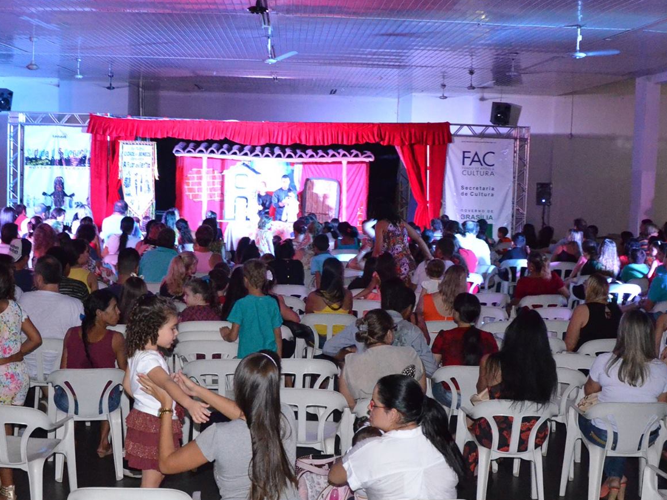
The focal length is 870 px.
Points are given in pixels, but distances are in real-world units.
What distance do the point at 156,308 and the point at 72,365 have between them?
5.55 feet

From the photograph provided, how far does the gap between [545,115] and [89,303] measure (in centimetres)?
1544

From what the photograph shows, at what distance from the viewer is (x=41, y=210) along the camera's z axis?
13359 mm

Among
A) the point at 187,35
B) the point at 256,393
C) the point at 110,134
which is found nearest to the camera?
the point at 256,393

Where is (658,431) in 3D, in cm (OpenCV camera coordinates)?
(174, 97, 481)

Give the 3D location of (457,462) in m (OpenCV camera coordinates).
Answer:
(0.48, 0.83, 3.47)

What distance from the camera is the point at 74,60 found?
44.0 feet

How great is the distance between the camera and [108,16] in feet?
30.9

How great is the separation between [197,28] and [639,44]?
17.9 feet

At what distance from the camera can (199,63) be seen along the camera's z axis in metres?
13.4

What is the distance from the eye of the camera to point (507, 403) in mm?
4643

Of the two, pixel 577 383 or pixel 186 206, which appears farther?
pixel 186 206

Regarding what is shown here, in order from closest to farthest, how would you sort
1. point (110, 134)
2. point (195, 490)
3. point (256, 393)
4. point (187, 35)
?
point (256, 393), point (195, 490), point (187, 35), point (110, 134)

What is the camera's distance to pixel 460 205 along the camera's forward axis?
14.5 m

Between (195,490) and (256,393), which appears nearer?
(256,393)

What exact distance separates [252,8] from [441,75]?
766 cm

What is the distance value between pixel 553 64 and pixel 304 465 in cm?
1058

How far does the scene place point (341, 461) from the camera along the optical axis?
3.46 meters

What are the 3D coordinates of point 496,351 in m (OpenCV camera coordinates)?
(0.92, 0.57, 5.01)

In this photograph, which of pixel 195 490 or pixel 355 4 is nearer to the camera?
pixel 195 490

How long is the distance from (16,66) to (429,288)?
35.5 feet

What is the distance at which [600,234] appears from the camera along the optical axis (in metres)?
20.0

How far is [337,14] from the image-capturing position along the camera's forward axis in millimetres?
9023
